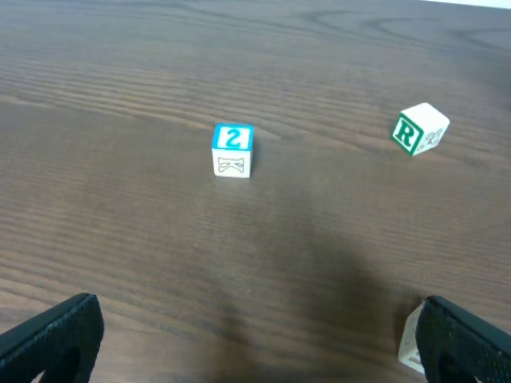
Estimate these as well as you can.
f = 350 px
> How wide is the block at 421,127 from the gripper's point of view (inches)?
Close to 1.7in.
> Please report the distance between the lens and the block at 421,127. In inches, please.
Close to 11.1in.
